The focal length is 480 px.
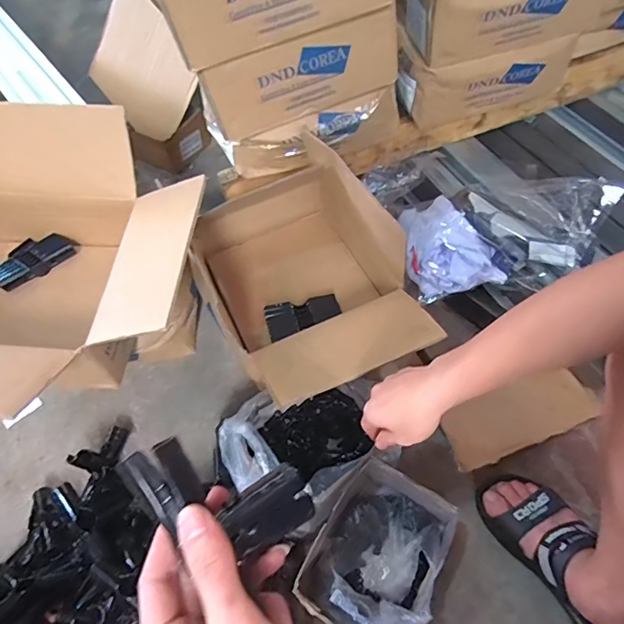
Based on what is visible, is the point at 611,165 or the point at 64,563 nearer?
the point at 64,563

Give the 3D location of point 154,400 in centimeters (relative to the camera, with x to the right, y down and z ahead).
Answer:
(-28.2, 15.7, 86.3)

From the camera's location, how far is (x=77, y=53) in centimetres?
146.9

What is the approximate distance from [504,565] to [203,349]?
0.603 m

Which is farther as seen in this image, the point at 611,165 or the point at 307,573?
the point at 611,165

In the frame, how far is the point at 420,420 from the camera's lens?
510 millimetres

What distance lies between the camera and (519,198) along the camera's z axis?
2.796 feet

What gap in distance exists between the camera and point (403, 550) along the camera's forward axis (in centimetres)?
67.4

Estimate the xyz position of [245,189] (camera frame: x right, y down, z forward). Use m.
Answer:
(-0.127, -0.234, 0.918)

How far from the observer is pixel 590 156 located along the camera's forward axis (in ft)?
3.351

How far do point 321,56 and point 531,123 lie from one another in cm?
58.4

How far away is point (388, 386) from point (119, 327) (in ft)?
1.135

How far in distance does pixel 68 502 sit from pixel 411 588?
0.489m

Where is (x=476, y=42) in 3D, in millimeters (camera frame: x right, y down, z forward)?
(273, -446, 800)

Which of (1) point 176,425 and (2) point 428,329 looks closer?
(2) point 428,329

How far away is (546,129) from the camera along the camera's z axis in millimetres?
1059

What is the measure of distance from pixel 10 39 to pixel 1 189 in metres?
0.634

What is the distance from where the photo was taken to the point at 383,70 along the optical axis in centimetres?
79.3

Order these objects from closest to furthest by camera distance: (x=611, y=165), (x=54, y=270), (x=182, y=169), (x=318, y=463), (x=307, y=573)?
(x=307, y=573) < (x=318, y=463) < (x=54, y=270) < (x=611, y=165) < (x=182, y=169)

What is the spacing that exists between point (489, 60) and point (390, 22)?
0.217 meters

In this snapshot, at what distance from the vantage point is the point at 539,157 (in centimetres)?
101.8

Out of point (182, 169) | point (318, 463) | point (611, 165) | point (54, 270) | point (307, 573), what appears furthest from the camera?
point (182, 169)

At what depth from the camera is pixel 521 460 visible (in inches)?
29.40
